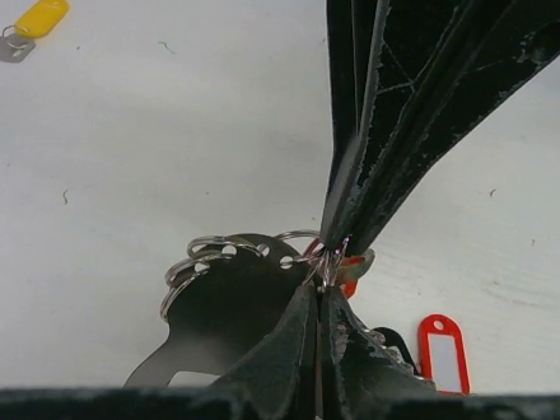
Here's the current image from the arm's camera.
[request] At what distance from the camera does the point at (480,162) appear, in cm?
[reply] I'd say 31.3 cm.
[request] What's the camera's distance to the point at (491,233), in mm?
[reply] The camera is 281 mm from the point at (491,233).
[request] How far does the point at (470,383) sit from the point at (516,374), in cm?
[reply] Looks like 2.5 cm.
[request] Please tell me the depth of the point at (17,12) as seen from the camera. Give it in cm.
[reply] 37.4 cm or so.
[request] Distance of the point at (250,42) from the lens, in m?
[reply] Estimated at 0.367 m.
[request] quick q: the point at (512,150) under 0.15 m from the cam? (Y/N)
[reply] N
